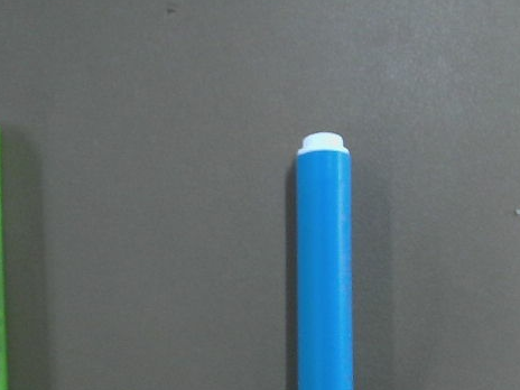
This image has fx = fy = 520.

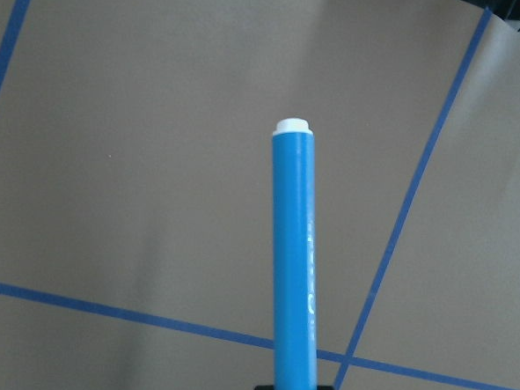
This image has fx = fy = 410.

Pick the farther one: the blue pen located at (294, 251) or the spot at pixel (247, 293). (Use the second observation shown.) The spot at pixel (247, 293) is further.
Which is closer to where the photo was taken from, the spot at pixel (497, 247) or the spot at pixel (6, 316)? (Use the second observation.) Going with the spot at pixel (6, 316).
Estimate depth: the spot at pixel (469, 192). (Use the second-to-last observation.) The camera is 6.3 in from the spot at pixel (469, 192).
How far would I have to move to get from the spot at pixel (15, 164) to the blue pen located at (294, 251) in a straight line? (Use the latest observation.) I get 11.6 in.
